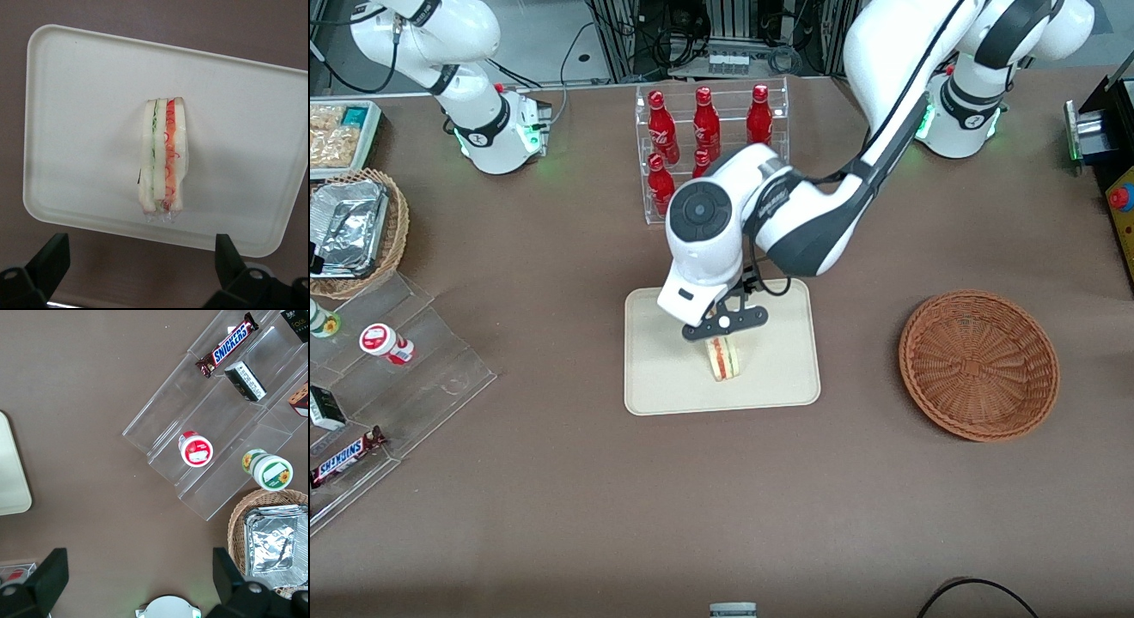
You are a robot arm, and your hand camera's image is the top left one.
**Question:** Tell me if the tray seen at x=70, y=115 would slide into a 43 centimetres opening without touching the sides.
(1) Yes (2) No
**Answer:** 1

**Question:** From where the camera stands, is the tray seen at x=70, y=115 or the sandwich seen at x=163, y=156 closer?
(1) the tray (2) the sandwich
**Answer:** 2

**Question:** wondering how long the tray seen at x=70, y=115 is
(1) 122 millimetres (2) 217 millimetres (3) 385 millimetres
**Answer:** 3

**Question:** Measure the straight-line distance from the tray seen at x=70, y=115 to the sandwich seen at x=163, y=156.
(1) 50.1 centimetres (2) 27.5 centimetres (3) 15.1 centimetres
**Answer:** 3

